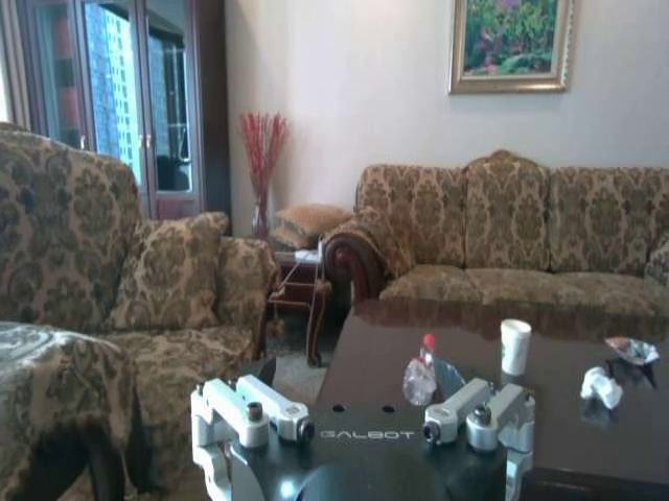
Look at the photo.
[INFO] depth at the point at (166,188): 8.5ft
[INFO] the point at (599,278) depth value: 6.6ft
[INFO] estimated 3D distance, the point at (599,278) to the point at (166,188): 9.8ft
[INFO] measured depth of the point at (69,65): 8.9ft
